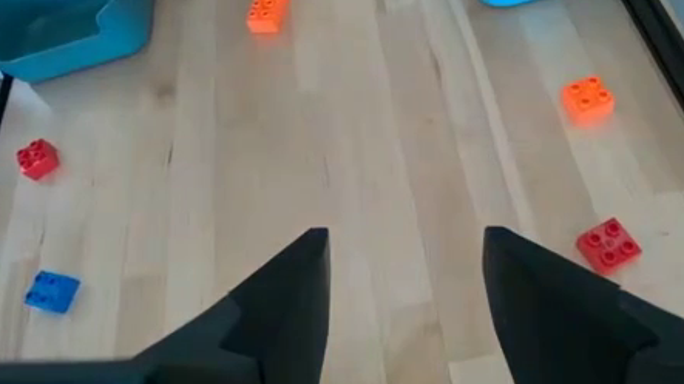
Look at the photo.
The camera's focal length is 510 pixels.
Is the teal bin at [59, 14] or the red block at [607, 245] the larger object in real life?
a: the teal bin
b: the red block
a
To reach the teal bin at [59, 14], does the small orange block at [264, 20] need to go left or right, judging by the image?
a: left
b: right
a
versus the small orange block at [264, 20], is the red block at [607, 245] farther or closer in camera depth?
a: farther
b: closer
b
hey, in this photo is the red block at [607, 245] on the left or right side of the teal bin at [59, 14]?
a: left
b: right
b
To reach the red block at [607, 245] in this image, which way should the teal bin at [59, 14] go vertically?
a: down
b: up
a
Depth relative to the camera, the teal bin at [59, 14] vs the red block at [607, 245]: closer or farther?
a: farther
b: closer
a
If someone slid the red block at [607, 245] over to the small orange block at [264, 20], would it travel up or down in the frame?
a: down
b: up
b
